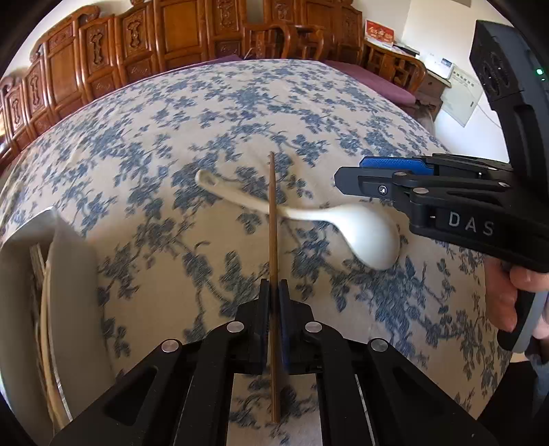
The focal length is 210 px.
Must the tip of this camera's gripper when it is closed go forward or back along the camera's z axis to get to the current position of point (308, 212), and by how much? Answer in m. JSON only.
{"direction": "forward", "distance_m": 0.025}

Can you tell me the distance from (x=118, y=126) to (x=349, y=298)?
38.1 centimetres

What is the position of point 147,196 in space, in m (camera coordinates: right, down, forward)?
(-0.113, -0.033, 0.162)

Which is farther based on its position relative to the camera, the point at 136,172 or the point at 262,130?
the point at 262,130

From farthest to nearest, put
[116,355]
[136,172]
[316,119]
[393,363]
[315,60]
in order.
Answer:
1. [315,60]
2. [316,119]
3. [136,172]
4. [116,355]
5. [393,363]

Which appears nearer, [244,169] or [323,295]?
[323,295]

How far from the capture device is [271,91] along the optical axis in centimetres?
29.5

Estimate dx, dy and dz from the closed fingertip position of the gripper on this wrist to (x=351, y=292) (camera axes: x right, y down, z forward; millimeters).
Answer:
(53, 6, 2)

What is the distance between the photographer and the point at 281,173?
18.6 centimetres

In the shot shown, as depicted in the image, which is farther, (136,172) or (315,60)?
(315,60)

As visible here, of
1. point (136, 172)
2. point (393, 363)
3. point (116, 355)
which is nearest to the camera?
point (393, 363)

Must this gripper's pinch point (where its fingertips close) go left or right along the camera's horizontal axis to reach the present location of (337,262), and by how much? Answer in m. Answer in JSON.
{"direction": "right", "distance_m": 0.045}

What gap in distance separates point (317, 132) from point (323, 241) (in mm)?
150

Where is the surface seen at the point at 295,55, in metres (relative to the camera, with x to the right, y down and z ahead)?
(0.072, -0.601, 0.520)

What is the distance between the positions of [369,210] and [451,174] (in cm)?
7.3

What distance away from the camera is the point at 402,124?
0.291 meters

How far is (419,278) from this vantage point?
0.462ft

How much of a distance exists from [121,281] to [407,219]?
24.7cm

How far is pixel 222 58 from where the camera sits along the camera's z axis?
2.544 feet

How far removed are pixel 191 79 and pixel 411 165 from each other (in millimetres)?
442

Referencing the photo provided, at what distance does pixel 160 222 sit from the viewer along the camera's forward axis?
15.0cm

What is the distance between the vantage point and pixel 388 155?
224 mm

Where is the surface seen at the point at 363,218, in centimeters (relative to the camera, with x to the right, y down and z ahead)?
(6.2, -1.1, 13.7)

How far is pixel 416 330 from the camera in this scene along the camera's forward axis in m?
0.118

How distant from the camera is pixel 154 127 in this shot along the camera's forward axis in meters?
0.224

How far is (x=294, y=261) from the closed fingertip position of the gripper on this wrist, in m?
0.024

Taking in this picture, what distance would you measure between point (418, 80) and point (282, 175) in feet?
4.099
